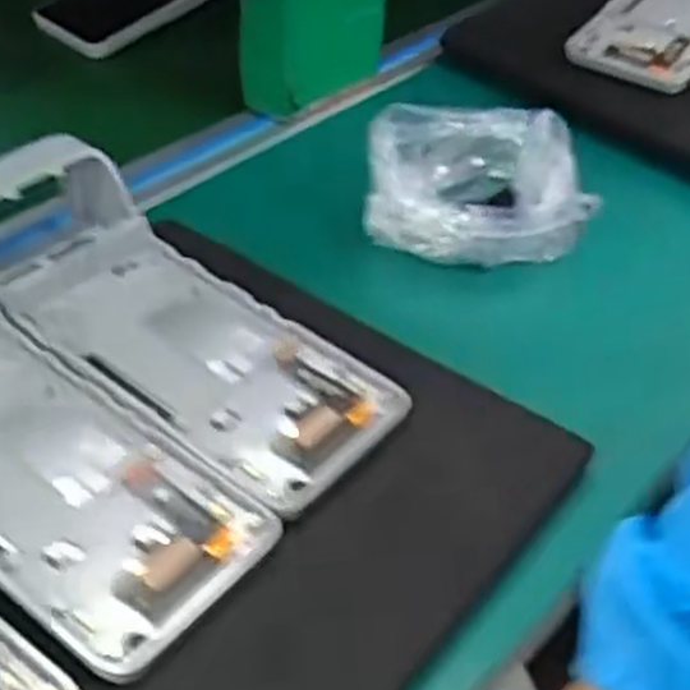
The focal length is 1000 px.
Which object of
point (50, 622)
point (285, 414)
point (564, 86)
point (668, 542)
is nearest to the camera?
point (50, 622)

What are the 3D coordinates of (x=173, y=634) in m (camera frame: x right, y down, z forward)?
(-0.056, 0.094, 0.330)

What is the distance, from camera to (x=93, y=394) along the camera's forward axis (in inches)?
15.95

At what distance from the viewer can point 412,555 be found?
372 millimetres

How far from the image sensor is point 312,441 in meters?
0.397

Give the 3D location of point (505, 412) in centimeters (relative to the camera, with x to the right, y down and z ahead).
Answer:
(6.7, 2.8, 42.2)

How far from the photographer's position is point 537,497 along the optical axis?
39.3cm

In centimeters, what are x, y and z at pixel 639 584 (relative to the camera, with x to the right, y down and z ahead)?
(10.5, 8.5, 36.1)

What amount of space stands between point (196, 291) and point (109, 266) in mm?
44

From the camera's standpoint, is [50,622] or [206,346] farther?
[206,346]

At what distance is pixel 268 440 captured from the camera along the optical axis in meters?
0.394

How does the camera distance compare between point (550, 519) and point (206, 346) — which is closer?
point (550, 519)

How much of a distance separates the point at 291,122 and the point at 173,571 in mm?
346

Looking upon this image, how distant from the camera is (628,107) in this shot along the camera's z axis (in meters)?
0.620

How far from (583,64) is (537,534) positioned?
383mm

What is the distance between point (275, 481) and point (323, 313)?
10.3 centimetres

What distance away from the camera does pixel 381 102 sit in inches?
25.84

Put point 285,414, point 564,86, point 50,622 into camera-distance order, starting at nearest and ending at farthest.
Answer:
point 50,622 < point 285,414 < point 564,86

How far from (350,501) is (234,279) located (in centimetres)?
13.6

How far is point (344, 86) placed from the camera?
638 millimetres

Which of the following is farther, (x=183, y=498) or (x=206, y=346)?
(x=206, y=346)

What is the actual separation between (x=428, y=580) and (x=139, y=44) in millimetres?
508

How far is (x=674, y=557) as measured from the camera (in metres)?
0.358
